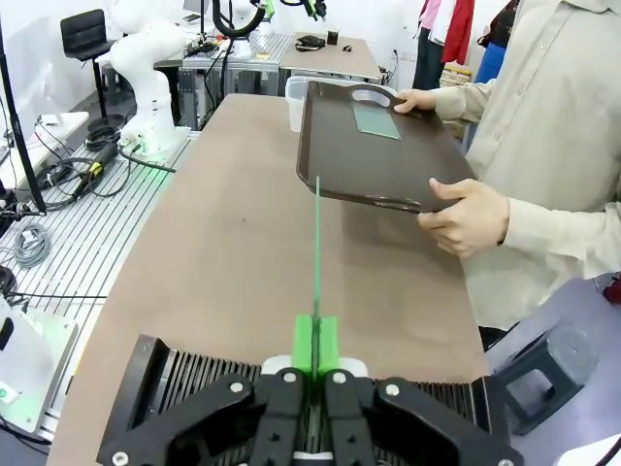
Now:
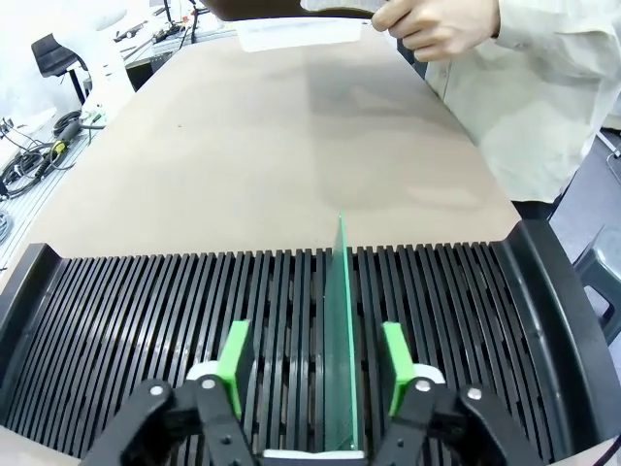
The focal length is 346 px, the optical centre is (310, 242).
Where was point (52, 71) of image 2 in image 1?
[77, 53]
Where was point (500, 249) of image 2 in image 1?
[467, 389]
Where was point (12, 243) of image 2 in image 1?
[52, 266]
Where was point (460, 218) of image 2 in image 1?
[447, 359]
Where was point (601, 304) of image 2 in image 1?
[545, 383]
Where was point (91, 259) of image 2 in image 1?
[199, 357]
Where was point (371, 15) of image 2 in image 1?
[428, 209]
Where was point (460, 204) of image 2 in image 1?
[449, 347]
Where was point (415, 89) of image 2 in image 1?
hidden
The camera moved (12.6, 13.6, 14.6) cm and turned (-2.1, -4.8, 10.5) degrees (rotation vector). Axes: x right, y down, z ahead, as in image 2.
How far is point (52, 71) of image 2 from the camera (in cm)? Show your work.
Match in image 1: (77, 53)
Lens distortion: too large to triangulate
Depth by eye ~ 191.4 cm
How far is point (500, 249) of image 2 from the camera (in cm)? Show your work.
Match in image 1: (467, 389)
Lens distortion: too large to triangulate
Depth by eye ~ 25.3 cm
